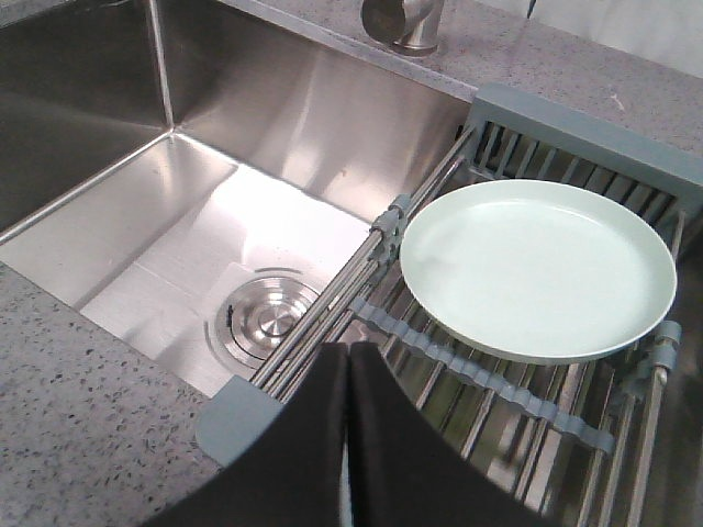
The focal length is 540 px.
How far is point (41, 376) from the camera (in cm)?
24.0
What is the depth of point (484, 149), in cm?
47.2
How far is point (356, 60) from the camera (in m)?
0.500
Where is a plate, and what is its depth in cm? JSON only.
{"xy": [537, 269], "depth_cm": 38.0}
